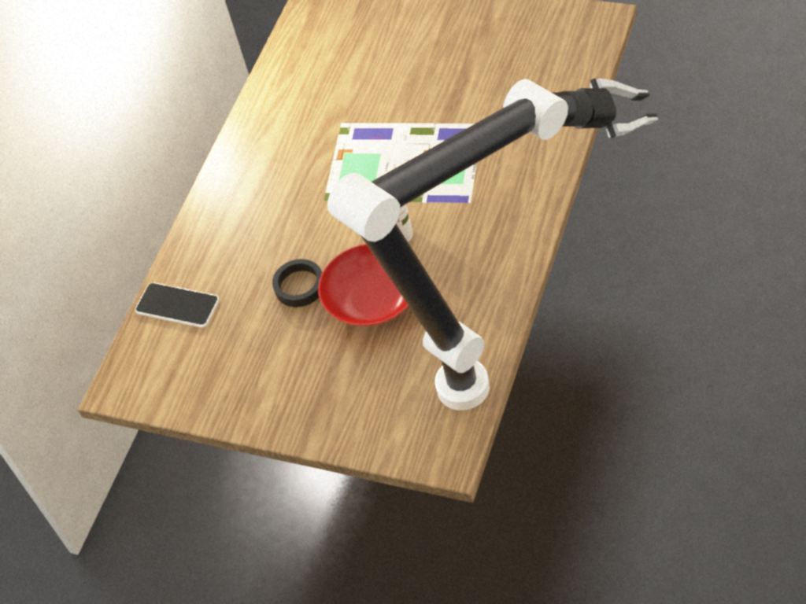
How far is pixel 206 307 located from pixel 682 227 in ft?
4.453

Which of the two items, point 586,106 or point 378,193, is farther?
point 586,106

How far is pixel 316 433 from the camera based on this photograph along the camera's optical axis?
2.723 metres

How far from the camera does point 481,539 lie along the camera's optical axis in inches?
130.68

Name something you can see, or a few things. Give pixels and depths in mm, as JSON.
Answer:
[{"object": "bowl", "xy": [359, 289], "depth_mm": 2897}]

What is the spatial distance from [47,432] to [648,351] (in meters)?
1.371

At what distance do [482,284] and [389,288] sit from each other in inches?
7.01

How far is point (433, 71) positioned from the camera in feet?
10.563

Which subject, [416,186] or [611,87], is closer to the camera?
[416,186]

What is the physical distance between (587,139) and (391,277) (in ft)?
2.750

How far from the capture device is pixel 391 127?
10.307 feet

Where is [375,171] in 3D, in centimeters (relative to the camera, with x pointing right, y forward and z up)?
(-5.6, 307.5, 26.3)

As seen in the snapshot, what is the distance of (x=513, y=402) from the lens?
3517 mm

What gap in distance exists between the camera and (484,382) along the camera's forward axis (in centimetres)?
269.2

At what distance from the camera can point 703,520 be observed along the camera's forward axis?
326.7 centimetres

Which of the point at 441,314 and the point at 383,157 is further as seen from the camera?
the point at 383,157

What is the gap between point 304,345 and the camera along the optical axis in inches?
111.93

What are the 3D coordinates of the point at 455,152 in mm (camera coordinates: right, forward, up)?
(79, 2311, 227)
